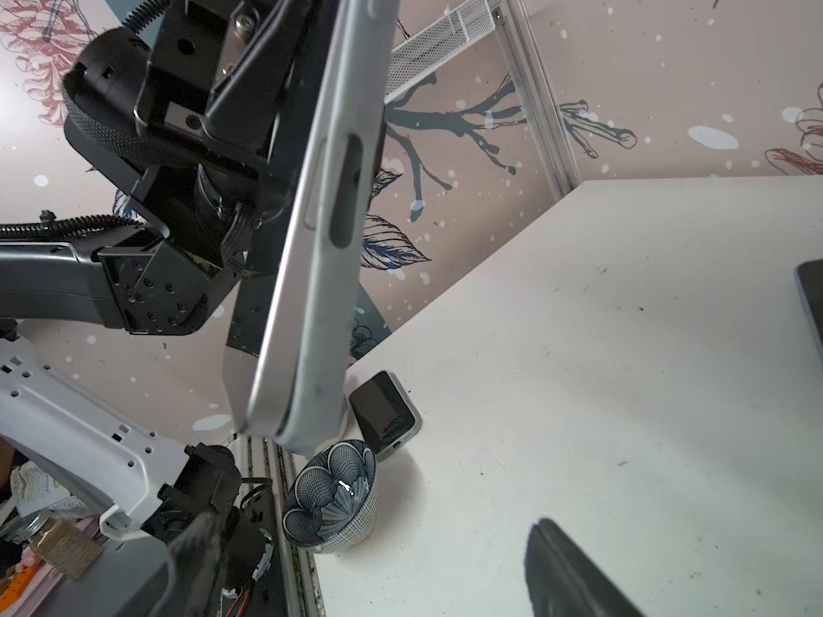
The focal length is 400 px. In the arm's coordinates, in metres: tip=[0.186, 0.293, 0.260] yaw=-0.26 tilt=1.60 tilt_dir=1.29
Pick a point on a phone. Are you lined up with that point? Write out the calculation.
Phone: pixel (388, 418)
Going straight down, the gripper lands at: (372, 538)
Gap right in the image ≈ -0.104 m (measured parallel to the ground, though from here the point appears right of the landing spot)
Gap up in the image ≈ 0.359 m
Image right, in the arm's axes = (cos(yaw), sin(yaw)) = (cos(-0.26), sin(-0.26)) = (0.966, -0.257)
Image up, in the arm's axes = (-sin(yaw), cos(yaw)) = (0.257, 0.966)
Move = gap right · image right + gap up · image up = -0.104 · (0.966, -0.257) + 0.359 · (0.257, 0.966) = (-0.008, 0.374) m
New position = tip + move = (0.186, 0.293) + (-0.008, 0.374) = (0.178, 0.667) m
Length of the move = √((-0.008)² + 0.374²) = 0.374 m
Lined up (within 0.02 m)? 0.374 ≥ 0.02, so no
